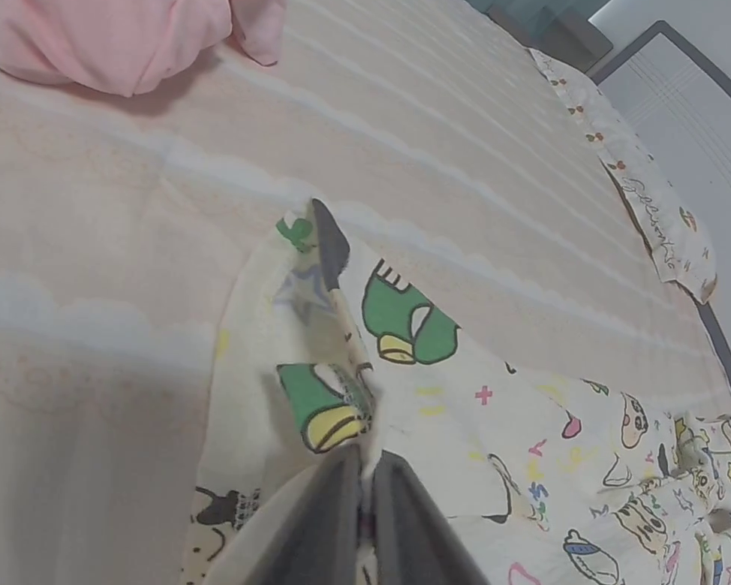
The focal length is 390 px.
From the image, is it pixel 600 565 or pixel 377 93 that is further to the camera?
pixel 377 93

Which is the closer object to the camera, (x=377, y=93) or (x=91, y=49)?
(x=91, y=49)

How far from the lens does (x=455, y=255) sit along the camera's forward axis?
0.710 ft

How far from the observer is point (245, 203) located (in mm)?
146

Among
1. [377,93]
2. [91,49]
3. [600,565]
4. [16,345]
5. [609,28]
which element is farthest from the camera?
[609,28]

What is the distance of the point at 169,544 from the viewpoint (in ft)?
0.27

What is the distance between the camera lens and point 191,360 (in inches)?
4.30

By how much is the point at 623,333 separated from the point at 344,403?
345 mm

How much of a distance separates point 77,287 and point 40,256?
0.01 meters

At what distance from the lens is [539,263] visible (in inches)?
11.15

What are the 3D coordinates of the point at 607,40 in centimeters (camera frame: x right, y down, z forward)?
(93.7, -94.3, 115.3)

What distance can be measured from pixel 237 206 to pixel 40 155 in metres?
0.07

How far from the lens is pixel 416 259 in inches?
7.62

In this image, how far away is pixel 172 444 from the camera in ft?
0.31

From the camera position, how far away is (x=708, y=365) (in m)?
0.59

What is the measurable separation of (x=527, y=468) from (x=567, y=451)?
1.38 inches

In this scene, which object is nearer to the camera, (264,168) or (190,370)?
(190,370)

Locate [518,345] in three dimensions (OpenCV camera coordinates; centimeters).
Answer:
(8.6, 3.1, 21.3)

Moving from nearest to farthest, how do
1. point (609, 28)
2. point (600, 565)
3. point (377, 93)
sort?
point (600, 565)
point (377, 93)
point (609, 28)

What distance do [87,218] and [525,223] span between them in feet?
0.98

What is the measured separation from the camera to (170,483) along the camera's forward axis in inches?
3.57

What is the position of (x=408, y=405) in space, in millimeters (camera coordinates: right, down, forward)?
(14, 37, 124)

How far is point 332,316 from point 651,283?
0.61m
